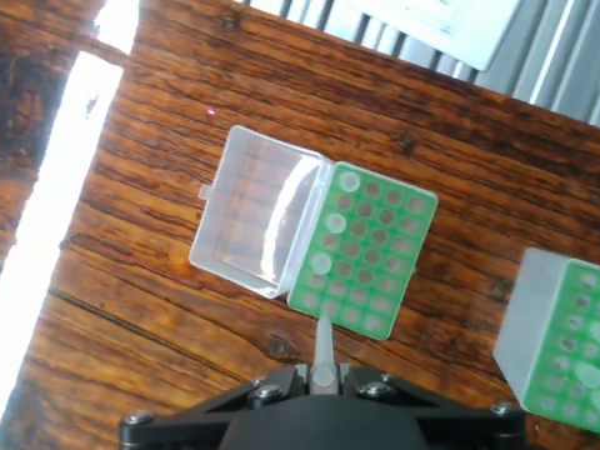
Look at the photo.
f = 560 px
<question>Which is the closer of the two, the low green rack near (360, 250) or the spot at pixel (164, 46)?</question>
<answer>The low green rack near (360, 250) is the nearer one.</answer>
<question>How far away does the spot at pixel (80, 414) sit from the point where this was shot?</question>
<answer>628 mm or so.</answer>
<question>Checking: how far is the low green rack near (360, 250) from the spot at pixel (539, 394)?</question>
<answer>~180 mm</answer>
<question>At what distance from the camera does the spot at pixel (21, 116) appear?</question>
<answer>613 mm.</answer>
<question>From where this photo was taken, how far away is the spot at pixel (283, 190)?</question>
<answer>Looks like 521 mm.</answer>
